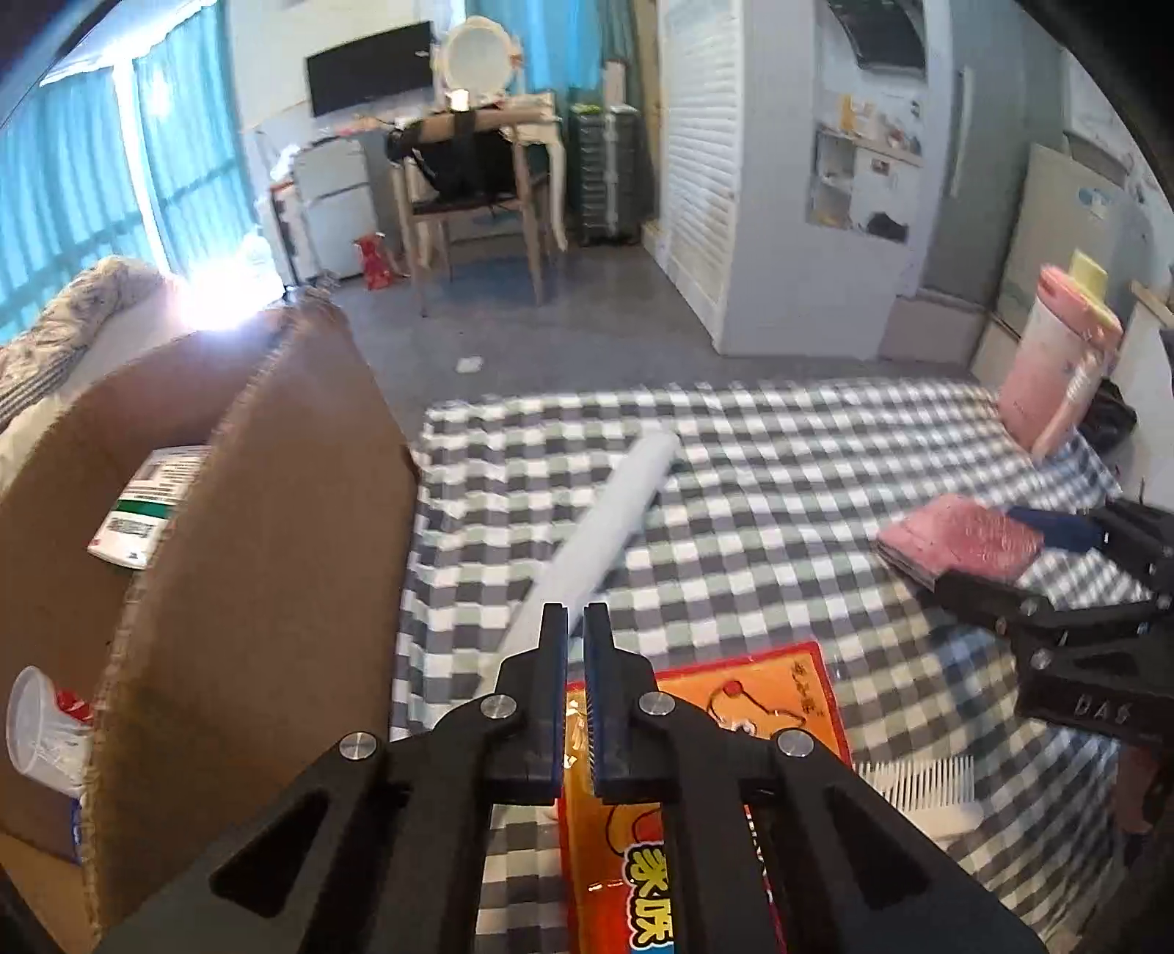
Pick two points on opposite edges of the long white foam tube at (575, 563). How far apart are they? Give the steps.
Physical size ≈ 2.1 cm
Edges: (557, 551), (602, 580)
Size in pixels = √((602 - 557)² + (580 - 551)²) = 54 px
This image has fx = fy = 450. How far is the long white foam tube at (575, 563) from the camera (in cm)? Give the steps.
Depth = focal length × physical size / size in pixels = 450 × 2.1 / 54 = 17.5 cm
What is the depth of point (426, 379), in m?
1.24
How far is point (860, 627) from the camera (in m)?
0.15
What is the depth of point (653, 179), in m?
1.71
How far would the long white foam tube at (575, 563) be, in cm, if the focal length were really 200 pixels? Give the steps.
Depth = focal length × physical size / size in pixels = 200 × 2.1 / 54 = 7.8 cm
